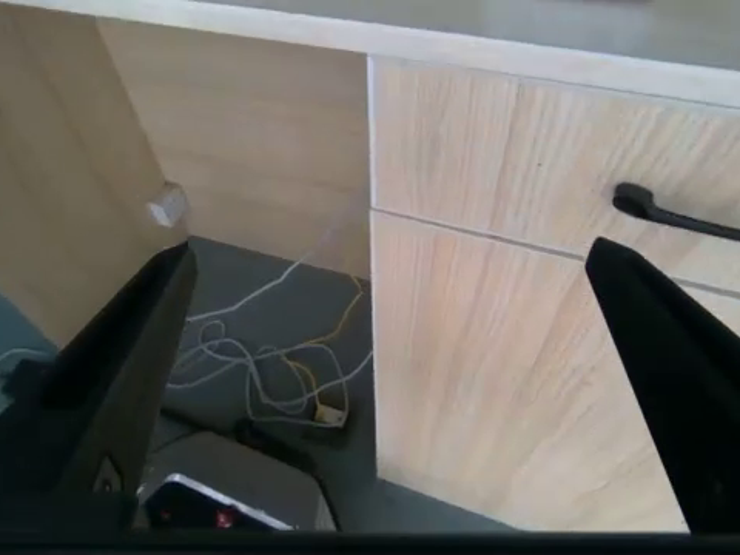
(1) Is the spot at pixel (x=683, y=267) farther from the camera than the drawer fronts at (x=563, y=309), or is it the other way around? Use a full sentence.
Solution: Of the spot at pixel (x=683, y=267) and the drawer fronts at (x=563, y=309), the one farther from the camera is the drawer fronts at (x=563, y=309).
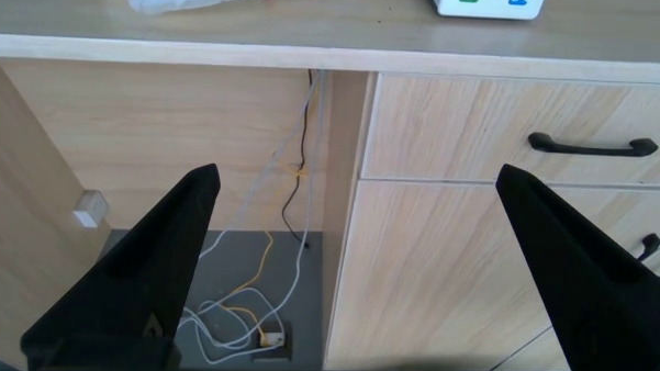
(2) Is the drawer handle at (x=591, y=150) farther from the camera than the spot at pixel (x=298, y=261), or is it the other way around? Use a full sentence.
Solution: Of the drawer handle at (x=591, y=150) and the spot at pixel (x=298, y=261), the one farther from the camera is the spot at pixel (x=298, y=261).
